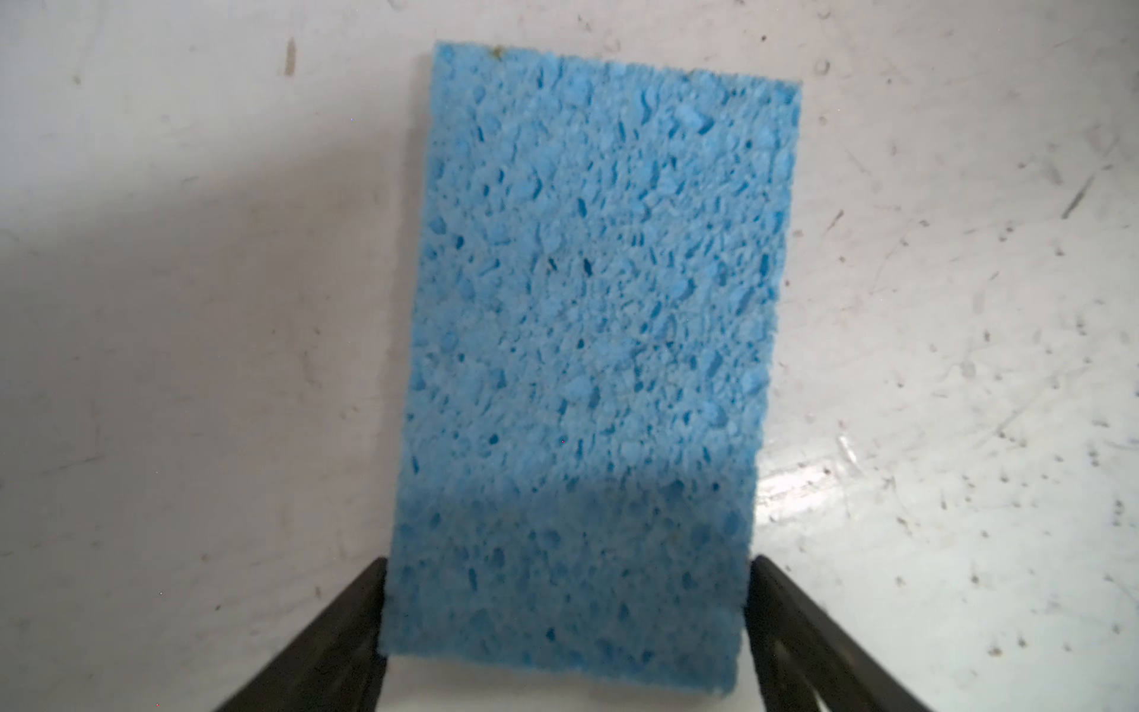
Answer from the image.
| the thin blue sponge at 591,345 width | 0.07 metres |
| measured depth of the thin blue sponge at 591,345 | 0.08 metres |
